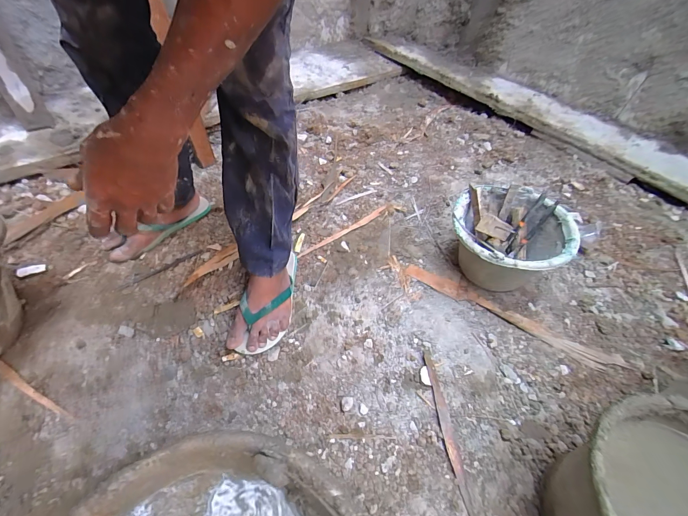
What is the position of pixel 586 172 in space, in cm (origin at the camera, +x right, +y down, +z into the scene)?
(93.1, -33.0, 119.6)

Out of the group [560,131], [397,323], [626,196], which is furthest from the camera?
[560,131]

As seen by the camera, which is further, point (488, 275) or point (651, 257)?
point (651, 257)

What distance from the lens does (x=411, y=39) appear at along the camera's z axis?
5.928 feet

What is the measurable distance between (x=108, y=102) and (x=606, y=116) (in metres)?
1.772

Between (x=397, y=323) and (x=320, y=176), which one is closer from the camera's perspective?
(x=397, y=323)

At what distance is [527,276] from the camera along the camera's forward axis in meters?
0.827

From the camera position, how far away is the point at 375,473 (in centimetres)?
52.9

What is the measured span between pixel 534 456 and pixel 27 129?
1.455 m

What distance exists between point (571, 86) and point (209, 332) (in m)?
1.778

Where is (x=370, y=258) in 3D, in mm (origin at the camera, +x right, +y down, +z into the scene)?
(69, 2, 832)

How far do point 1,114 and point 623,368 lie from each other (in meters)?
1.762

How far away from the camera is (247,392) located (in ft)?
1.936

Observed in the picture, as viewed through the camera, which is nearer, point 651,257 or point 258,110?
point 258,110

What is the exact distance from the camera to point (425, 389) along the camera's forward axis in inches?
24.07

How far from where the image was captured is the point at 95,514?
30.4 centimetres

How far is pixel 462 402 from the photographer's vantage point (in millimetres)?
615

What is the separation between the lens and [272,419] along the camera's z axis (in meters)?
0.560

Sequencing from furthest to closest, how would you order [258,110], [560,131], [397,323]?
[560,131], [397,323], [258,110]

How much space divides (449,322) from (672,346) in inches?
21.69

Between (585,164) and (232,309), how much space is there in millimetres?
1391

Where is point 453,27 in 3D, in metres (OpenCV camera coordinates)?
(0.568, -1.201, 1.621)

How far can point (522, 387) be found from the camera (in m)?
0.655
